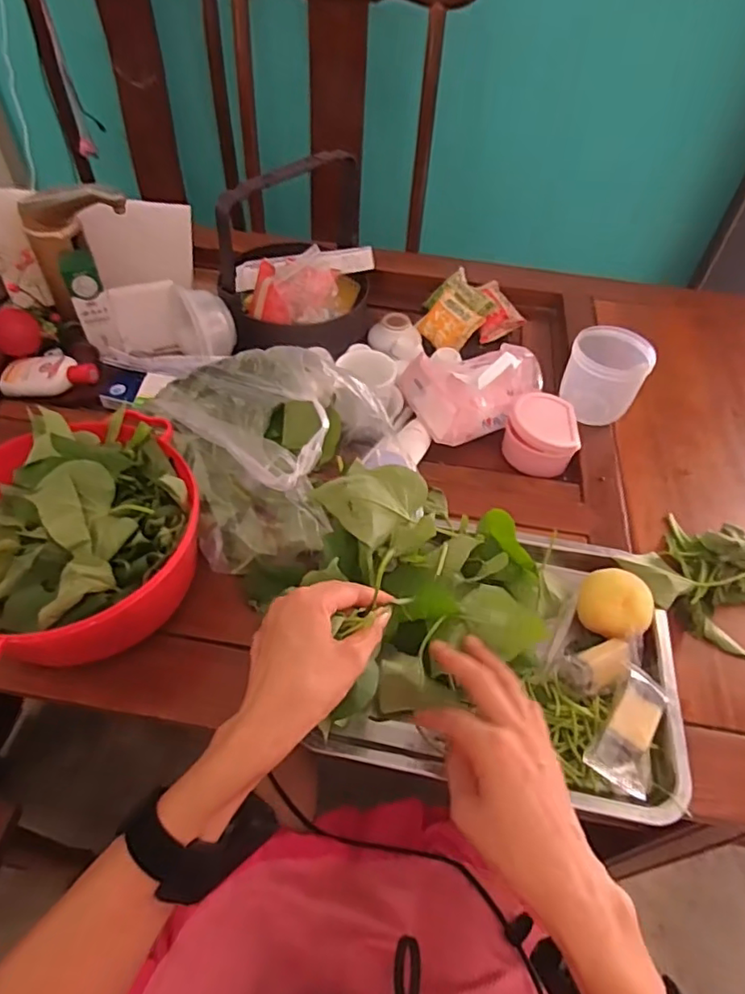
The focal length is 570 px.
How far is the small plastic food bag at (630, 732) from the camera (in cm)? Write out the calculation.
Edge pixels: (661, 688), (610, 784)
Actual span ≈ 8.4 cm
Apparent span = sqrt((661 - 610)^2 + (784 - 688)^2) = 109 px
Depth = focal length * actual span / apparent span = 570 * 8.4 / 109 = 43.9 cm
